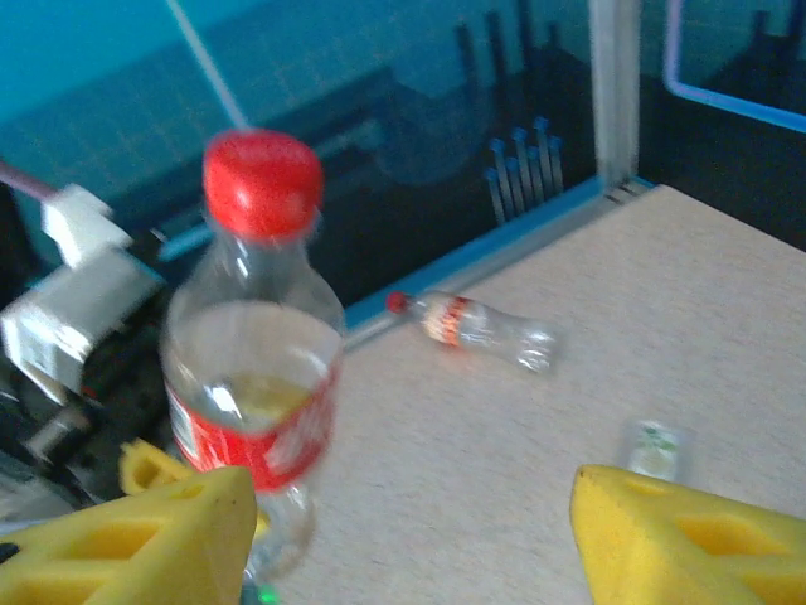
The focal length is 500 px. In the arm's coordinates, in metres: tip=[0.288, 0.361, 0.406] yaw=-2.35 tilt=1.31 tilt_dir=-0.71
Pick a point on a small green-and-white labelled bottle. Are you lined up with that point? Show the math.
Small green-and-white labelled bottle: pixel (656, 446)
Spot straight below the gripper: below the picture
Error right in the picture ≈ 0.125 m
Error up in the picture ≈ 0.184 m
Picture right, in the arm's axes = (cos(yaw), sin(yaw)) = (cos(-2.35), sin(-2.35)) = (-0.703, -0.711)
Picture up, in the arm's axes = (-sin(yaw), cos(yaw)) = (0.711, -0.703)
Move = error right × picture right + error up × picture up = 0.125 × (-0.703, -0.711) + 0.184 × (0.711, -0.703) = (0.043, -0.218) m
New position = tip + move = (0.288, 0.361) + (0.043, -0.218) = (0.331, 0.143) m
Distance to move = √(0.043² + (-0.218)²) = 0.222 m
Lined up (within 0.02 m)? 0.222 ≥ 0.02, so no
